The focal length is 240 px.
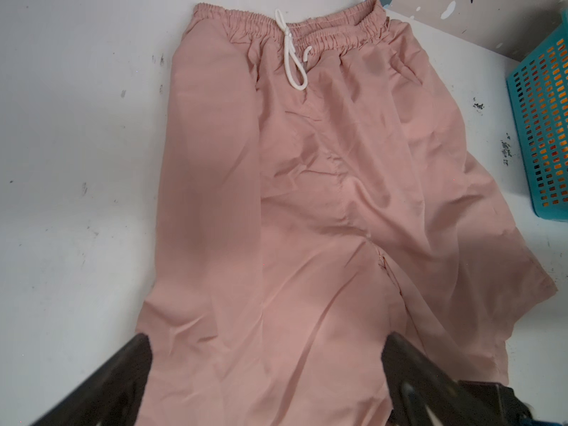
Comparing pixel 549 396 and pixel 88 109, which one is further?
pixel 549 396

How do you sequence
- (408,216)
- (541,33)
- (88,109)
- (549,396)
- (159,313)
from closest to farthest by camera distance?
(159,313) → (88,109) → (408,216) → (549,396) → (541,33)

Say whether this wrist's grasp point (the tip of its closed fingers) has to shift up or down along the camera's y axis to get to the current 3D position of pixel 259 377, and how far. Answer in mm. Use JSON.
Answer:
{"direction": "down", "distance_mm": 97}

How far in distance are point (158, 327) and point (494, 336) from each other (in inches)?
17.01

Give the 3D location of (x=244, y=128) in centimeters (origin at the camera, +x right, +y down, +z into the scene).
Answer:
(-4.5, -8.8, 26.3)

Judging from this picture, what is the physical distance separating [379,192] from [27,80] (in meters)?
0.404

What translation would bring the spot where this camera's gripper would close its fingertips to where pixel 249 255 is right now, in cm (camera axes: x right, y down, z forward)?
(-2.7, -1.0, 14.0)

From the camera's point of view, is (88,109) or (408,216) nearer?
(88,109)

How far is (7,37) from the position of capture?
8.67 inches

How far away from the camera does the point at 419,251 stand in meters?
0.323

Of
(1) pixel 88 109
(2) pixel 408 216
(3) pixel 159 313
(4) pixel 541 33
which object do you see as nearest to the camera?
(3) pixel 159 313

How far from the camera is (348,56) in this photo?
1.166ft

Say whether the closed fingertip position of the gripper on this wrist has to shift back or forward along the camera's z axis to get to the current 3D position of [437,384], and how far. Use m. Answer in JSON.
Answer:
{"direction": "back", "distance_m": 0.025}

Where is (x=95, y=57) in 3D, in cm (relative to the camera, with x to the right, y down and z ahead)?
(-21.0, -16.2, 24.7)

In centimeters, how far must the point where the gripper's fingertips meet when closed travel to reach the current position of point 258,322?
14.3

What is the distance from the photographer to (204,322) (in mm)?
213

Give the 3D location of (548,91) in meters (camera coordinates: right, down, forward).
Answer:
(0.446, -0.193, 0.438)

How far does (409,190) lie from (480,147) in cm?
22.5

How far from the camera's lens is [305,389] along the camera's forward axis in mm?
246

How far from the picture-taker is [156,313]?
209 mm

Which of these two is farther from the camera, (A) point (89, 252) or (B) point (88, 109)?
(B) point (88, 109)

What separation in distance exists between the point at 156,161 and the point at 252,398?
0.793 ft

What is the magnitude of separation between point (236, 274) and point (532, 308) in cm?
45.3

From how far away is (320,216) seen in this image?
290mm

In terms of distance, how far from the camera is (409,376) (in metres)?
0.080

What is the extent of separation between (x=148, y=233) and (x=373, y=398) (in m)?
0.284

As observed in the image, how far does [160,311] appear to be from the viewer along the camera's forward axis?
0.688 ft
